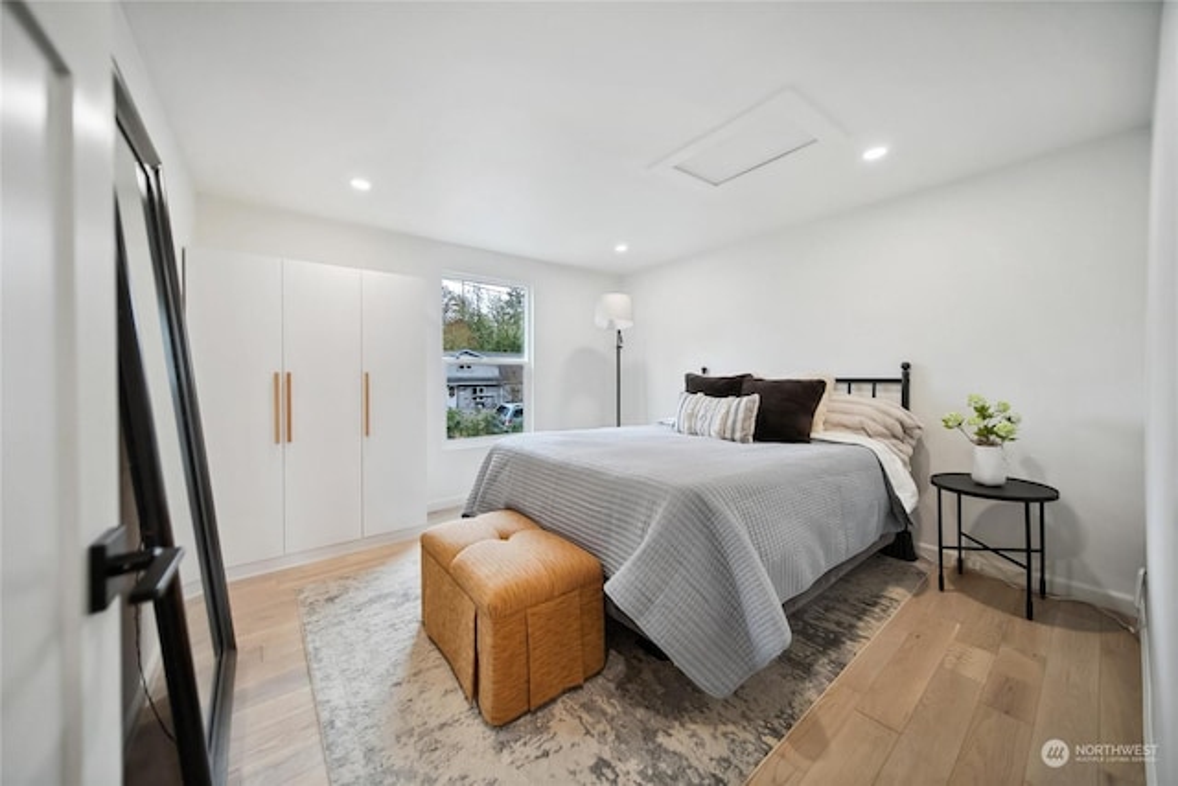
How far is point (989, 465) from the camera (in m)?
2.230
